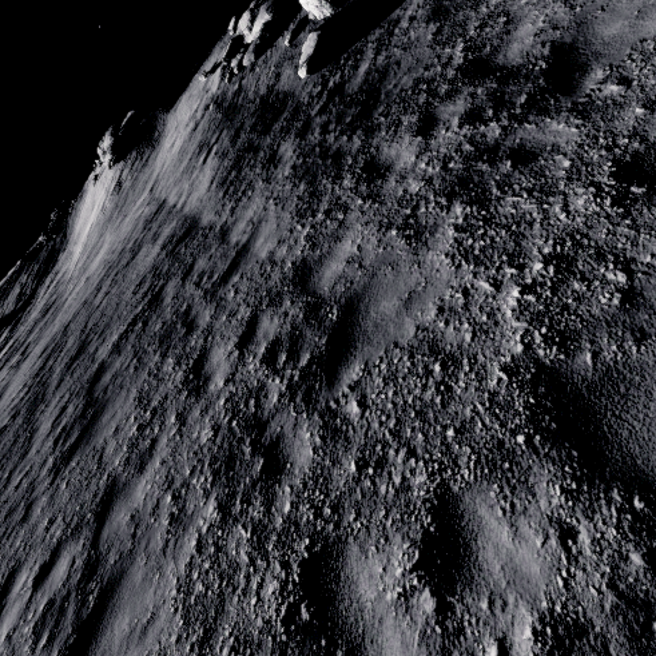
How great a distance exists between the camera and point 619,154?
3.65 meters

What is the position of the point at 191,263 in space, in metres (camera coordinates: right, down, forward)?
(-3.05, -1.45, 9.77)

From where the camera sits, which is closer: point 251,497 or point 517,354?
point 517,354

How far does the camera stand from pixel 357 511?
10.8 feet

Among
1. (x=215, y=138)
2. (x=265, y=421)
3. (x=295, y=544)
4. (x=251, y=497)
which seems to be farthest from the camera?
(x=215, y=138)

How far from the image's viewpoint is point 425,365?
370 centimetres

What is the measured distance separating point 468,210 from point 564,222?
3.74 ft

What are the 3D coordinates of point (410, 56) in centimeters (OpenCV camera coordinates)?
(162, -526, 821)

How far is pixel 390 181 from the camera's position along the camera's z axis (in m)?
6.09

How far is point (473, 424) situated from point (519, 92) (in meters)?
4.47

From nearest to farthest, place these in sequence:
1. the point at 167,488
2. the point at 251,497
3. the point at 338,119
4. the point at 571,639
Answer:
the point at 571,639
the point at 251,497
the point at 167,488
the point at 338,119

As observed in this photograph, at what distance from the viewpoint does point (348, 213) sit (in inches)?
251

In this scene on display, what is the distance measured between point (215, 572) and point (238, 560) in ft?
0.92

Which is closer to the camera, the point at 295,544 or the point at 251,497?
the point at 295,544

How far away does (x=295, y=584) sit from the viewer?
3266 millimetres

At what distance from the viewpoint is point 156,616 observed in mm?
4027

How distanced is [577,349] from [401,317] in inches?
67.5

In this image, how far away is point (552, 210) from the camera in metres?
3.78

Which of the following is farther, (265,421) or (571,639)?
(265,421)

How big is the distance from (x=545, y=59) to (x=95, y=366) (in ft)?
33.1

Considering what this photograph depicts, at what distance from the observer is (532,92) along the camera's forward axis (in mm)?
5078

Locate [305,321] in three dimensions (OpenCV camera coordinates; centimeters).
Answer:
(-28, -9, 538)

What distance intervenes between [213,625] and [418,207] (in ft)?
15.5
